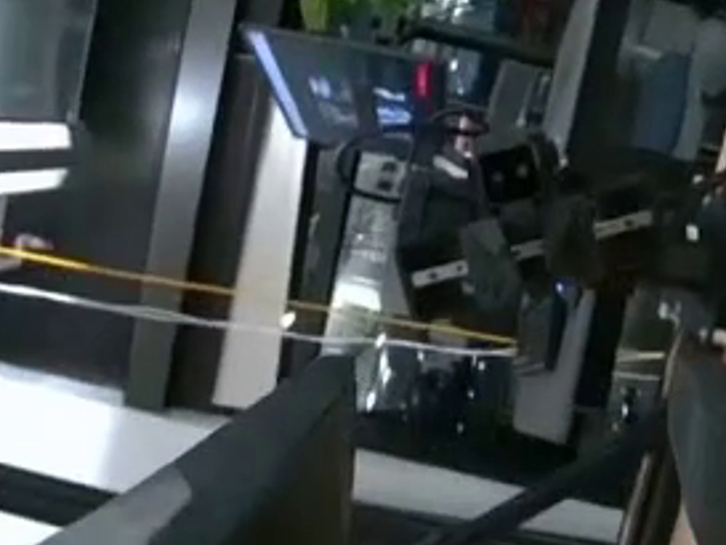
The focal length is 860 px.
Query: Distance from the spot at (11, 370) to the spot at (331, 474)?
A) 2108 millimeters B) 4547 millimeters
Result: B
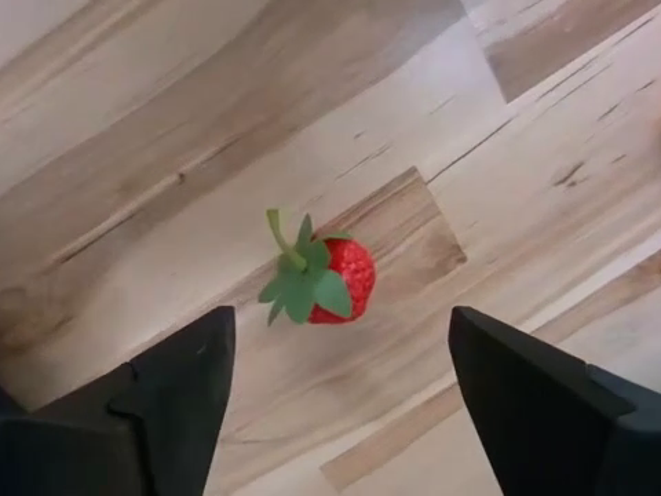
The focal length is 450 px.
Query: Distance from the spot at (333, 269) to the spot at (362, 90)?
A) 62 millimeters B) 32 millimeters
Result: A
